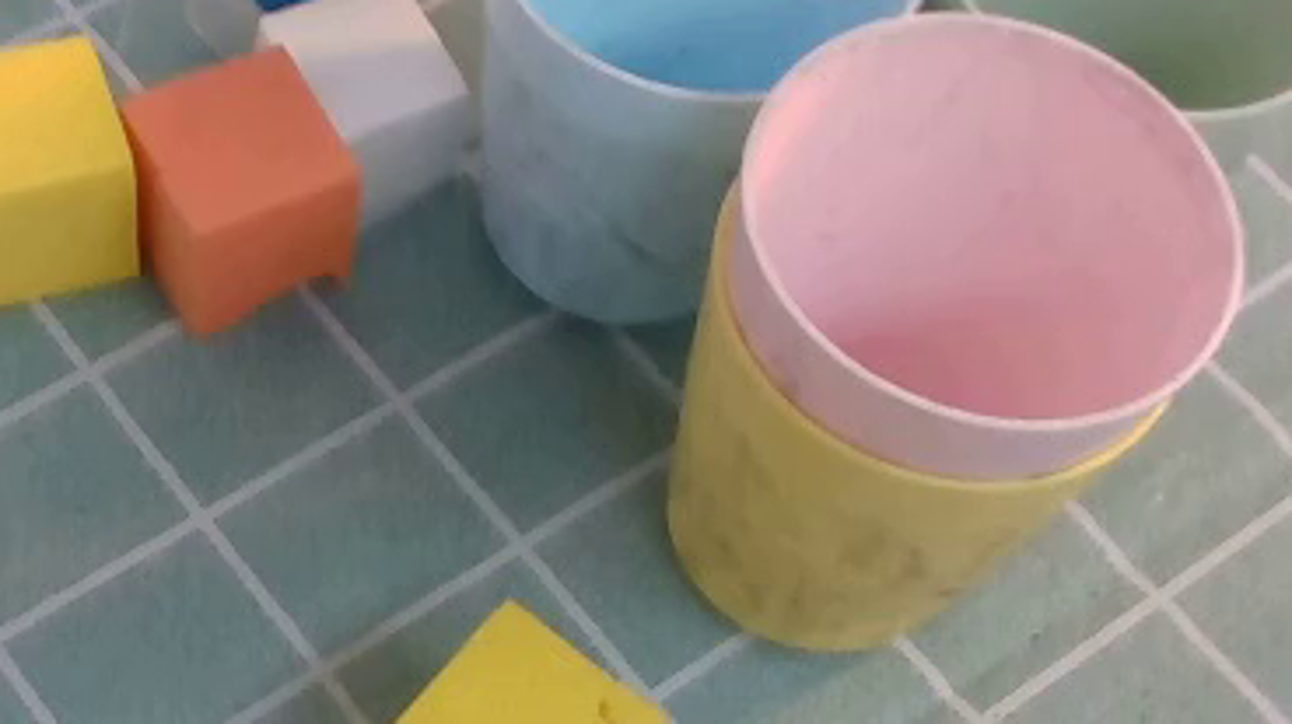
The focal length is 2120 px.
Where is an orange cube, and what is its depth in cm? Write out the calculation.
Pixel: (246, 176)
Edge pixels: (193, 75), (285, 291)
Size in pixels = √((285 - 193)² + (291 - 75)²) = 235 px
True size ≈ 4.5 cm
Depth = focal length · true size / size in pixels = 2120 · 4.5 / 235 = 40.6 cm
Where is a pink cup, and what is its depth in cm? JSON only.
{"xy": [989, 243], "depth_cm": 37.6}
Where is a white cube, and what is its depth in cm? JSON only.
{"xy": [365, 43], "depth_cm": 43.1}
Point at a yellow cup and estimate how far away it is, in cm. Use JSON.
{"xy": [824, 543], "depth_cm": 35.9}
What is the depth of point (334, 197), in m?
0.411
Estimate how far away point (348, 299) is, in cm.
44.0
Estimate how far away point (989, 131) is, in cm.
35.6
